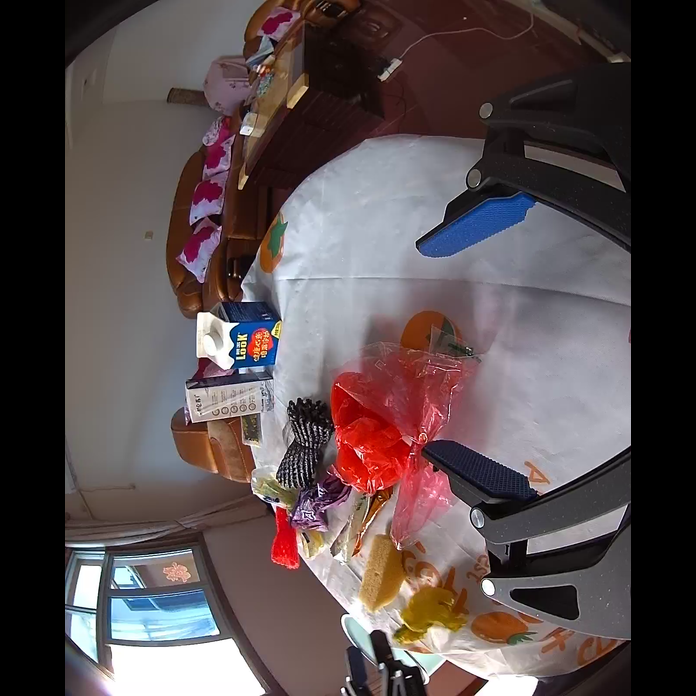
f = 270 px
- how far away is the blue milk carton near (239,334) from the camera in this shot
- roughly 32.4 cm
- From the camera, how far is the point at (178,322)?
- roughly 226.6 cm
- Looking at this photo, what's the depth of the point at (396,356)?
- roughly 15.1 cm
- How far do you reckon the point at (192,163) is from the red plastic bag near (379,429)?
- roughly 335.6 cm
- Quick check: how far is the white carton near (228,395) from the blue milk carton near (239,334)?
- roughly 9.5 cm
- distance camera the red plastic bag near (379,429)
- roughly 14.3 cm
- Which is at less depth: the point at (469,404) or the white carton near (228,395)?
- the point at (469,404)
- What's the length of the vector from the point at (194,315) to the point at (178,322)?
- roughly 23.1 cm
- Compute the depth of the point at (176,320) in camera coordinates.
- roughly 225.4 cm
